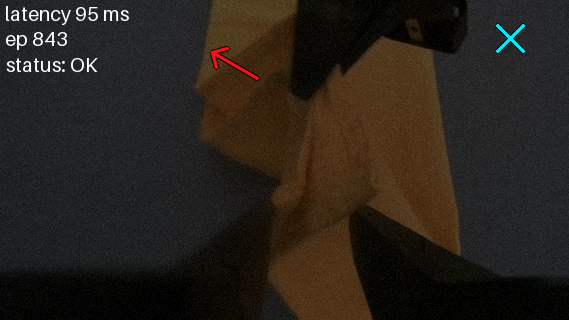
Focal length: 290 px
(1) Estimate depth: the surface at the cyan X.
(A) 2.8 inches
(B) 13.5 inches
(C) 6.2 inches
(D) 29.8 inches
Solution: B
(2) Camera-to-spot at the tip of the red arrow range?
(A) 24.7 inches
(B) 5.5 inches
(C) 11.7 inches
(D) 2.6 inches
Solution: C
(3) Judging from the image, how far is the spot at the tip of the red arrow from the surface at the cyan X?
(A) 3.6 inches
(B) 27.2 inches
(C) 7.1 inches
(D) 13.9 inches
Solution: D
